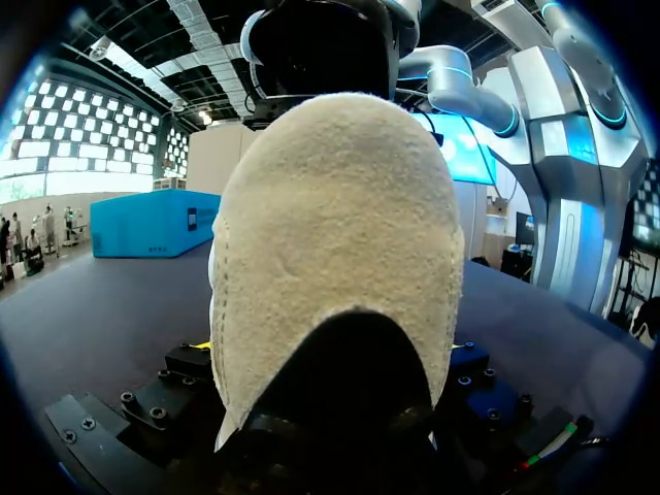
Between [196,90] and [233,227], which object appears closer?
[233,227]

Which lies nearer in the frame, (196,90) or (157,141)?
(196,90)

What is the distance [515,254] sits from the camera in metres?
1.691

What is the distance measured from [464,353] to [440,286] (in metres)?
0.065

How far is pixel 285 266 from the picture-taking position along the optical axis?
0.053 metres

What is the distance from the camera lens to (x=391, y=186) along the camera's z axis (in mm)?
54

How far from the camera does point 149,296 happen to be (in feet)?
0.628

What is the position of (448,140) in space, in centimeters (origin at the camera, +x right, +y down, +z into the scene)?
(104.8, -97.8, 151.6)

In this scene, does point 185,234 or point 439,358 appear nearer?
point 439,358

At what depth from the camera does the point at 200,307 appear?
0.621ft

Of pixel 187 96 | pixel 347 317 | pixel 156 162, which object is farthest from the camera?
pixel 156 162

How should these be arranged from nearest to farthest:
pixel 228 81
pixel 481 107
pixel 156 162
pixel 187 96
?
1. pixel 481 107
2. pixel 228 81
3. pixel 187 96
4. pixel 156 162

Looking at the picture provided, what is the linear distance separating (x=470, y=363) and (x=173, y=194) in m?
0.493

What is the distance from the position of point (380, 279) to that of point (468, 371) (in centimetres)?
7.3

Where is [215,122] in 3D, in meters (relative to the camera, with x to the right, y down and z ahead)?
(-3.327, -3.838, 4.947)

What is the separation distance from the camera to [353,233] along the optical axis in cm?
5.3

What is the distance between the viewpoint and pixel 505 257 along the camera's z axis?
181.5 centimetres

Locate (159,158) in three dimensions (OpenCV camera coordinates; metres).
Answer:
(-4.574, -2.558, 4.178)

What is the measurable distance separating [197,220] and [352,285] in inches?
21.84

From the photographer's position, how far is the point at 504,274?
31.9cm

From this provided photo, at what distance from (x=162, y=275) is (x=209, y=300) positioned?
0.140 m

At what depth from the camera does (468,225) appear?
234.2 centimetres

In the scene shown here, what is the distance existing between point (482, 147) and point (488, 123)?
1409 mm
